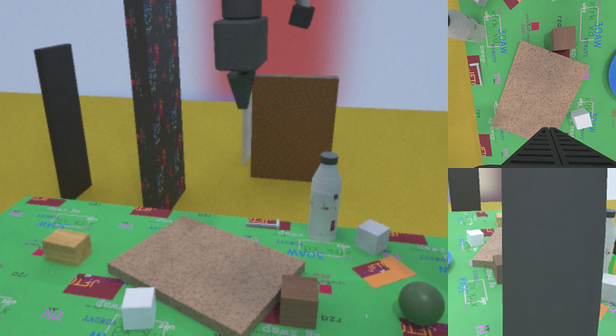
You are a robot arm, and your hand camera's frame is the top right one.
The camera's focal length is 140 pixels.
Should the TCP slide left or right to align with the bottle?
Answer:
left
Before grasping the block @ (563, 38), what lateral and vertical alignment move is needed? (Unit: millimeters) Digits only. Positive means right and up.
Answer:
63, 91
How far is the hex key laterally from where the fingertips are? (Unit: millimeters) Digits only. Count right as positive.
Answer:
-151
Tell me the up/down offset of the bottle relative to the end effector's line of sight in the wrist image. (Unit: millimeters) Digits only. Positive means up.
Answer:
108
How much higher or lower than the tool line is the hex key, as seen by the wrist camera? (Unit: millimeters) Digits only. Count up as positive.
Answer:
8
